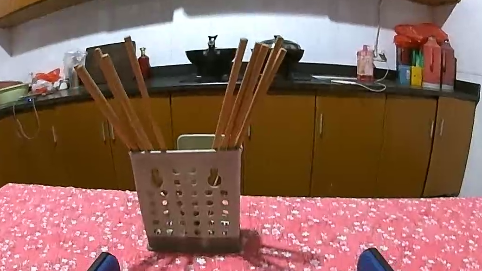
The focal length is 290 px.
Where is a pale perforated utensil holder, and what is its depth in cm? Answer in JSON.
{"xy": [187, 190], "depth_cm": 33.7}
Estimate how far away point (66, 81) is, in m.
1.857
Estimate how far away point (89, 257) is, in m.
0.348
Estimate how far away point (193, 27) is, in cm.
181.7
